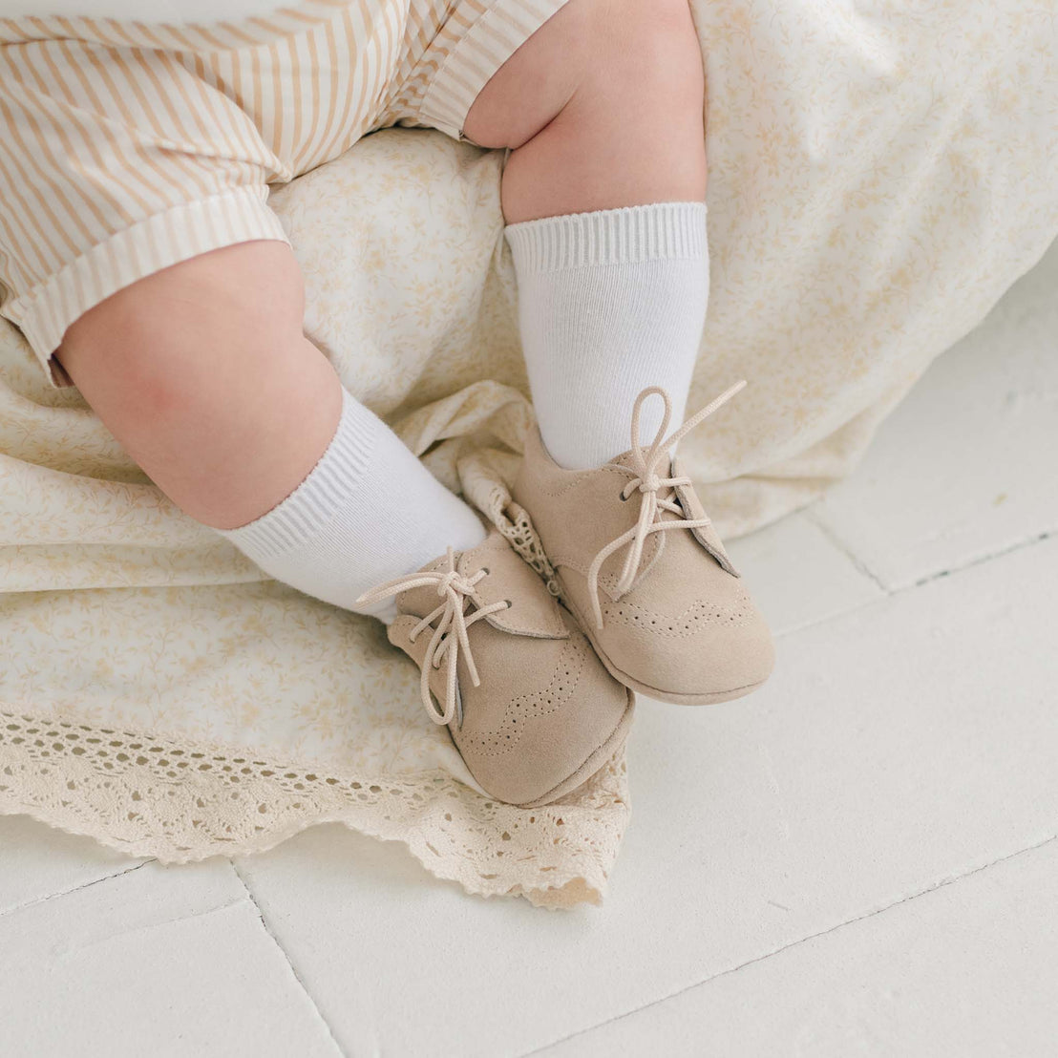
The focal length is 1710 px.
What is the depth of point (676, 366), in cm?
54.5
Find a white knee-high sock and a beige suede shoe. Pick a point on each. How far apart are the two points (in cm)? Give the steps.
White knee-high sock: at (359, 518), depth ≈ 51.8 cm
Beige suede shoe: at (646, 569), depth ≈ 52.0 cm
Offset across the image ≈ 8.9 cm
Depth offset = 52.0 - 51.8 = 0.2 cm
Straight-line distance = √(offset across the image² + depth offset²) = √(8.9² + 0.2²) = 8.9 cm
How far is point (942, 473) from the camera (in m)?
0.638
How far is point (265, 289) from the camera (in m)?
0.491
